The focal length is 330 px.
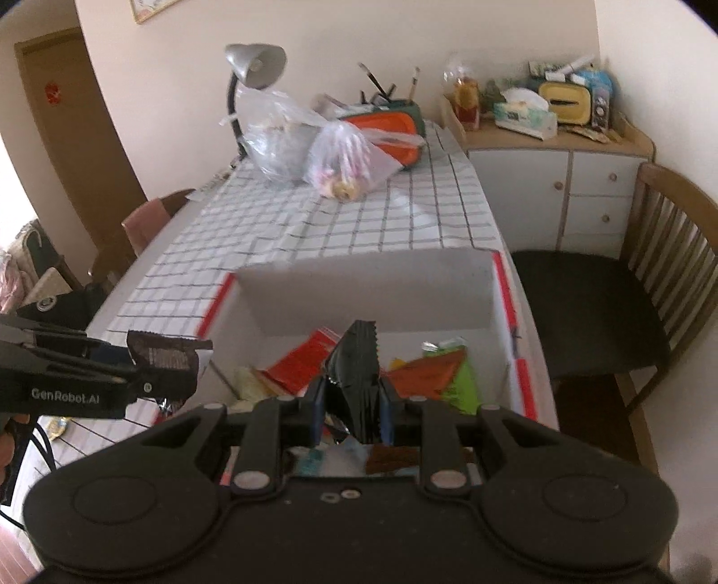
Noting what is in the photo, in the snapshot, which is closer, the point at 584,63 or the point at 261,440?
the point at 261,440

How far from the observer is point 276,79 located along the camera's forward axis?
73.1 centimetres

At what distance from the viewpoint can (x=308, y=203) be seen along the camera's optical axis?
65.8 cm

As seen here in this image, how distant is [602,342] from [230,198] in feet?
3.297

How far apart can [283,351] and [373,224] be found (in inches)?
11.09

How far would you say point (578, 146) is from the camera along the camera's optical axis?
2.137ft

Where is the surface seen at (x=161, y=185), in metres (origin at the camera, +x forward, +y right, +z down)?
(1.201, -0.824, -0.519)

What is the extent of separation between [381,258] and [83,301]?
0.928 metres

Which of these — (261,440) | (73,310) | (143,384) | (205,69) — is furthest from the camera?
(205,69)

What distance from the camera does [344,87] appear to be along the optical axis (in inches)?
35.84

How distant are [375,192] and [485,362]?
446mm

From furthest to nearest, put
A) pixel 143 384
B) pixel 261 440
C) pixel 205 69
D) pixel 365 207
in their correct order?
pixel 205 69, pixel 365 207, pixel 143 384, pixel 261 440

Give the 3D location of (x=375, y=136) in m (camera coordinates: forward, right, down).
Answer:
(0.566, 0.041, -0.315)

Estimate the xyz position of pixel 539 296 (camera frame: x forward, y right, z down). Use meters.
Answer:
(0.775, 0.484, -0.026)

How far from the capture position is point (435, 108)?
92.4cm

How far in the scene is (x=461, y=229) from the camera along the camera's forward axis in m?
0.499

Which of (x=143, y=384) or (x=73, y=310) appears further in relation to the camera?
(x=73, y=310)

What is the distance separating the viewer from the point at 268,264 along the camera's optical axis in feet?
1.127

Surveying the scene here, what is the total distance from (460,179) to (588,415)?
0.893 m

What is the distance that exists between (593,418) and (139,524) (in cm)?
123.4

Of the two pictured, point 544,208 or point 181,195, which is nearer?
point 544,208

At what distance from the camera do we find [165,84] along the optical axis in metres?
0.887

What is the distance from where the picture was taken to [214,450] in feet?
0.237
